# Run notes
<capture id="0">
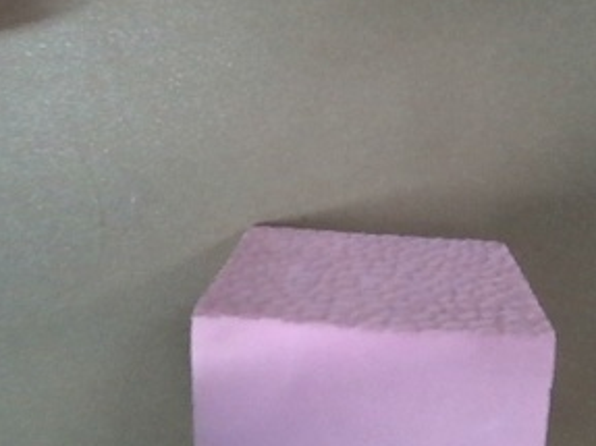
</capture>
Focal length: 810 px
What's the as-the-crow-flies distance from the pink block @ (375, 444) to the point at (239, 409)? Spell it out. two centimetres
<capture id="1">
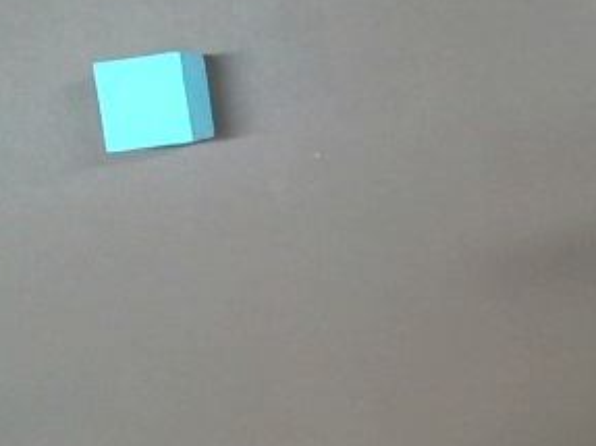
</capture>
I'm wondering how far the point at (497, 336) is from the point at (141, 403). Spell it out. twenty-eight centimetres
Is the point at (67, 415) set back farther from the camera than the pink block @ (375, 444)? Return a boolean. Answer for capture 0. true
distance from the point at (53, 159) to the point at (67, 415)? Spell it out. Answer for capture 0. seven centimetres
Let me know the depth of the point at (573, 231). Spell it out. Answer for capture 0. eighteen centimetres
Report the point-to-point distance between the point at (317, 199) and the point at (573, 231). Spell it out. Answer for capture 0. six centimetres
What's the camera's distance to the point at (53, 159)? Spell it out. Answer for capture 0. nineteen centimetres
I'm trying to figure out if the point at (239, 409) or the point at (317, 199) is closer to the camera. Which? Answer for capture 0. the point at (239, 409)
